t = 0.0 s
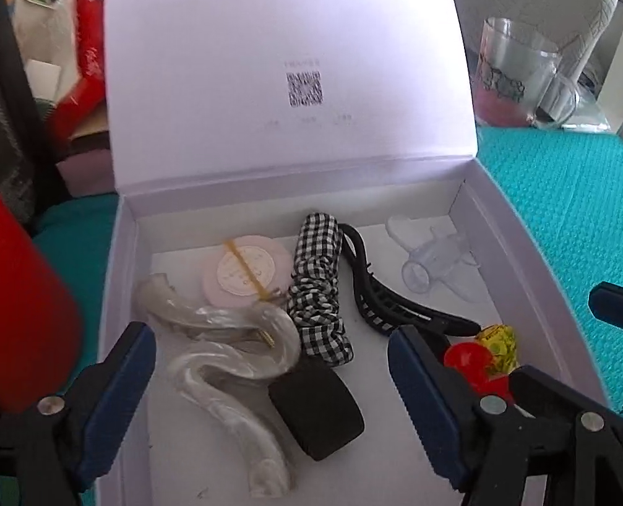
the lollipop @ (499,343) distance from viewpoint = 18.1 centimeters.
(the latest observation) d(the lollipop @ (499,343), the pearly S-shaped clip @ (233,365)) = 13.5 centimeters.
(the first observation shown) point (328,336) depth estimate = 17.2 centimeters.
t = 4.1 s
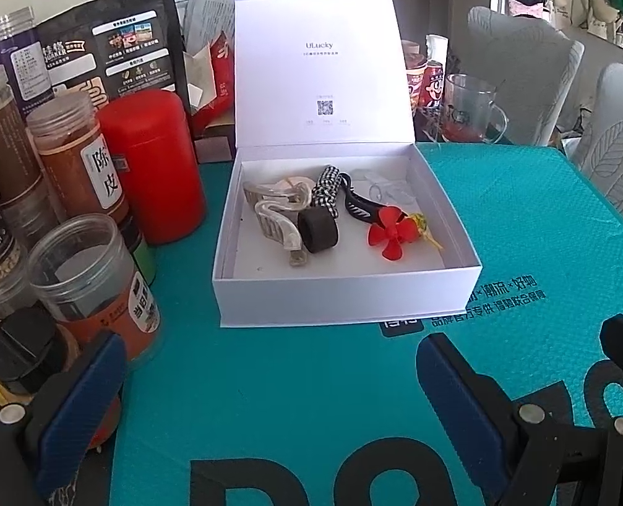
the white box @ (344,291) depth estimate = 29.4 centimeters.
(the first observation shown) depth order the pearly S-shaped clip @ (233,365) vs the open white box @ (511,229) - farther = The open white box.
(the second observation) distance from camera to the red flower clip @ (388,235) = 37.1 centimeters.
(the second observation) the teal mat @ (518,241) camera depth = 39.6 centimeters.
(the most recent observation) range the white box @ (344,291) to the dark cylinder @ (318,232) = 8.7 centimeters.
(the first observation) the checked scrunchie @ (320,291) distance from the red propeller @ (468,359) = 8.1 centimeters.
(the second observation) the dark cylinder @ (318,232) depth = 36.2 centimeters.
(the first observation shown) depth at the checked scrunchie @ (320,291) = 19.0 centimeters.
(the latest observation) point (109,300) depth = 23.8 centimeters.
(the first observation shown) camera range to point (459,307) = 22.0 centimeters.
